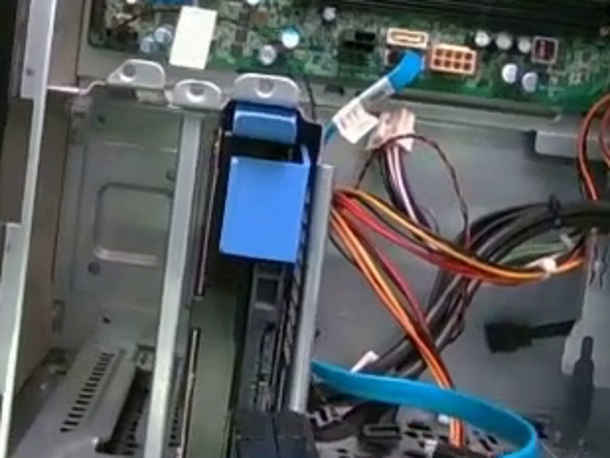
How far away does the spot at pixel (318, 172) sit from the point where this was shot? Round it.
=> 22 cm.
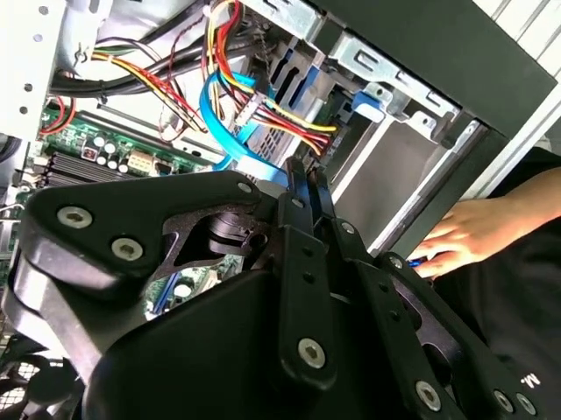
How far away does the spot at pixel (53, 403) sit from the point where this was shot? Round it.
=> 31 cm.
